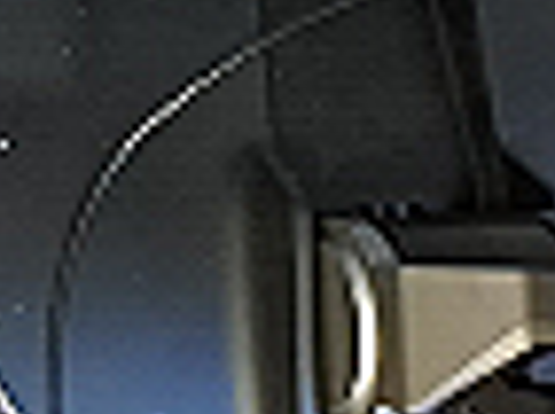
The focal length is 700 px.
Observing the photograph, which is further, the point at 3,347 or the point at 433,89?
the point at 433,89

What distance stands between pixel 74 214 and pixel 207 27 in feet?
0.520

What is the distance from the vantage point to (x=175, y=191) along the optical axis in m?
0.442

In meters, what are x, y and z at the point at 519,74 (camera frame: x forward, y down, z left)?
(0.579, -0.110, -0.200)

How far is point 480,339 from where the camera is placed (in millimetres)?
324

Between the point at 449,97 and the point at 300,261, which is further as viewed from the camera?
the point at 449,97

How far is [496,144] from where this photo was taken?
0.556m

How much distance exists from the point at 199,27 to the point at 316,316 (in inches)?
8.19

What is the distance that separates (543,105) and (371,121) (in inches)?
5.98

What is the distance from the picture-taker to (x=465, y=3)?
58.1cm

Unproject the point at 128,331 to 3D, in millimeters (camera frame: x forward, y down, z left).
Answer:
(415, 73, 88)

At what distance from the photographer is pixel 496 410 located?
13.05 inches

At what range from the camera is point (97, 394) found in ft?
1.322

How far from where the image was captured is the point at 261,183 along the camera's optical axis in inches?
17.84

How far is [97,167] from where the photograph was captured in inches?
16.73

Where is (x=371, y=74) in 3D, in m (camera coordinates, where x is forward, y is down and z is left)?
(0.560, -0.107, -0.075)

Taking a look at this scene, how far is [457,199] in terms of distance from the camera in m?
0.560

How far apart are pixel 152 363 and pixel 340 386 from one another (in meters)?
0.110

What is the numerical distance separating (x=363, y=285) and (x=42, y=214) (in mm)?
189

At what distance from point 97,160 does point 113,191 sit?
0.070 ft

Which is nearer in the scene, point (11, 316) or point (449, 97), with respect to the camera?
point (11, 316)
